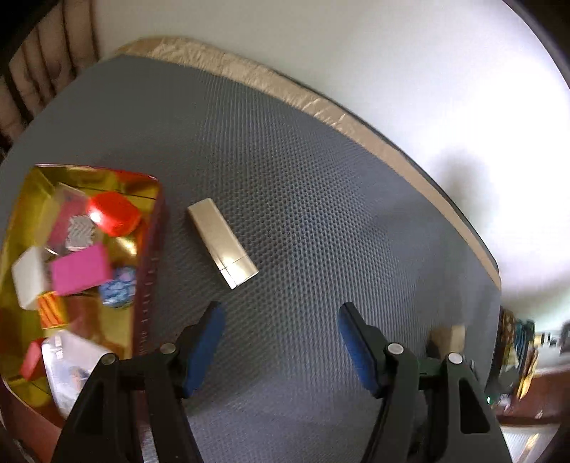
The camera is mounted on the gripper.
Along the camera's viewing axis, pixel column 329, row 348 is 0.204 m out.
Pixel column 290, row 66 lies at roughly 0.293 m from the camera.
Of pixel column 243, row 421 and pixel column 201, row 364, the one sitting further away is pixel column 243, row 421.
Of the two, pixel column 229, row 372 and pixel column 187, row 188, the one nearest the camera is pixel column 229, row 372.
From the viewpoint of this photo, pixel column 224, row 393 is 0.161 m away.
